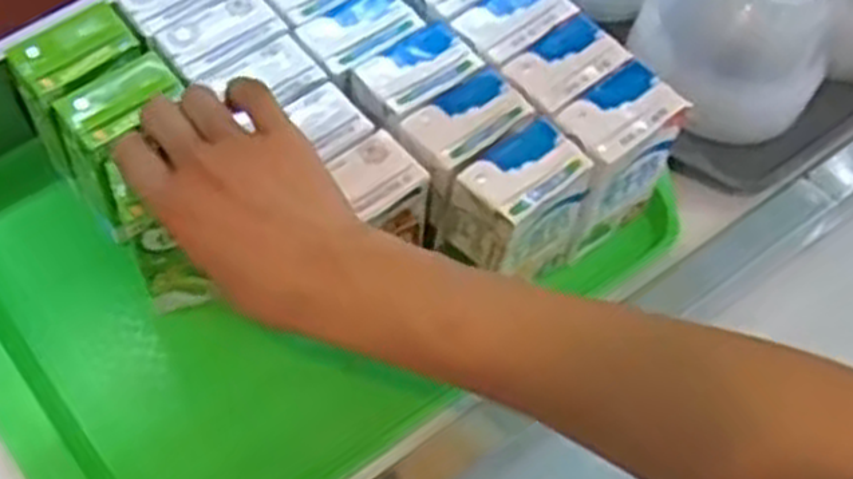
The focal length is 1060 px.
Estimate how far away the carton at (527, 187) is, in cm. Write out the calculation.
Edges: (540, 116), (489, 269)
Actual span ≈ 8.9 cm
Span in pixels = √((540 - 489)² + (269 - 116)²) = 161 px
Depth = focal length × actual span / span in pixels = 1060 × 8.9 / 161 = 58.6 cm
